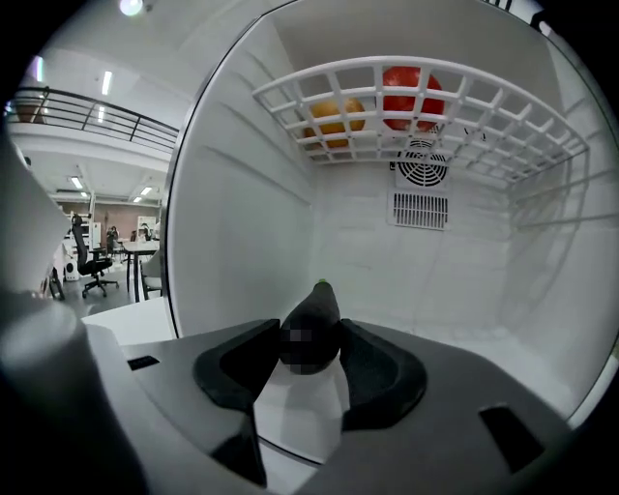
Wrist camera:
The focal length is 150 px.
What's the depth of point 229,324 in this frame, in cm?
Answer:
10.7
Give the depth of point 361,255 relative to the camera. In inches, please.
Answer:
8.6
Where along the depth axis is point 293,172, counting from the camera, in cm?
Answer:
17.3
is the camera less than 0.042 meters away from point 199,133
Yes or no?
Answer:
no
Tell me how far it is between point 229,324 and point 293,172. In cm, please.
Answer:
18.0
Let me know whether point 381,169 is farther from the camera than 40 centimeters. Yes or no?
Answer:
no
